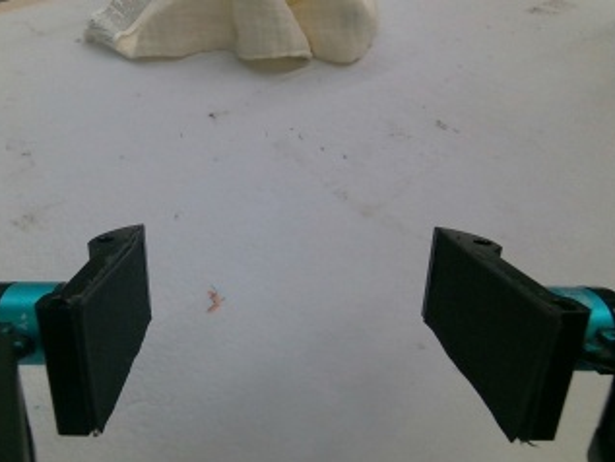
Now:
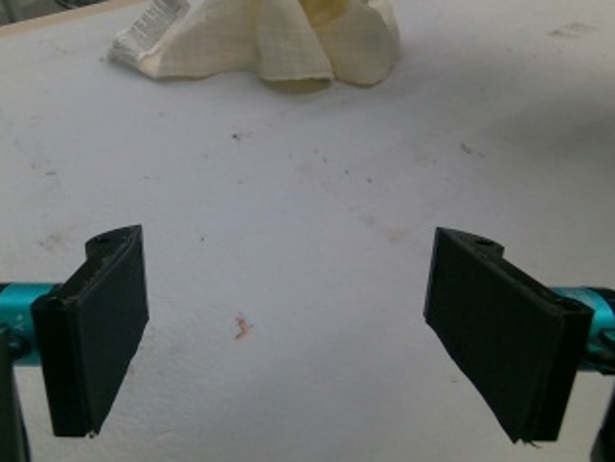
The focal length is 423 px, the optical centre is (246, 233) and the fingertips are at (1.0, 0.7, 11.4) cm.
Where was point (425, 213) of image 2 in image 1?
[399, 188]
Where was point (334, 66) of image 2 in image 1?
[311, 45]
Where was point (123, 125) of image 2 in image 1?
[99, 105]
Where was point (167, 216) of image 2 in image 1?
[142, 194]
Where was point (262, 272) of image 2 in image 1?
[236, 247]
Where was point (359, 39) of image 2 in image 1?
[337, 16]
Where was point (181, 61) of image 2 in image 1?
[158, 40]
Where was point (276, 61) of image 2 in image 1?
[253, 39]
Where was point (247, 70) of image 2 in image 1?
[224, 50]
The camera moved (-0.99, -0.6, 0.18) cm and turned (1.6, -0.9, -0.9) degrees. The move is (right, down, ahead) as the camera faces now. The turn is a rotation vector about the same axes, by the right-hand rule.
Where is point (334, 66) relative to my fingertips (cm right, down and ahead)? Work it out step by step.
In image 1: (311, 45)
Lens distortion: small
Without the rotation = (311, 45) rotated by (-1.6, 0.9, 0.9) degrees = (320, 60)
Disparity in x = 320 - 334 = -14 px
Pixels from centre = 320 - 246 = 74 px
Depth = (focal length * move right - pixels from centre * move ahead) / disparity = (423 * (-0.99) - 74 * 0.18) / (-14) = (-418.77 - 13.32) / (-14) = -432.09 / (-14) = 30.9 cm
Right of the camera = (x - centre x) * depth / focal length = (334 - 246) * 30.9 / 423 = 6.4 cm
Down from the camera = (y - centre y) * depth / focal length = (66 - 233) * 30.9 / 423 = -12.2 cm
Offset = (right, down, depth) - fingertips = (6.4, -12.2, 30.9) - (1.0, 0.7, 11.4) = (5.4, -12.9, 19.5) cm
Between the fingers? no
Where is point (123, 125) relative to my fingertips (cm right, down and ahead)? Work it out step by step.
In image 1: (99, 105)
Lens distortion: small
Without the rotation = (99, 105) rotated by (-1.6, 0.9, 0.9) degrees = (109, 116)
Disparity in x = 109 - 123 = -14 px
Pixels from centre = 109 - 246 = -137 px
Depth = (focal length * move right - pixels from centre * move ahead) / disparity = (423 * (-0.99) - (-137) * 0.18) / (-14) = (-418.77 - (-24.66)) / (-14) = -394.11 / (-14) = 28.2 cm
Right of the camera = (x - centre x) * depth / focal length = (123 - 246) * 28.2 / 423 = -8.2 cm
Down from the camera = (y - centre y) * depth / focal length = (125 - 233) * 28.2 / 423 = -7.2 cm
Offset = (right, down, depth) - fingertips = (-8.2, -7.2, 28.2) - (1.0, 0.7, 11.4) = (-9.2, -7.9, 16.8) cm
Between the fingers? no
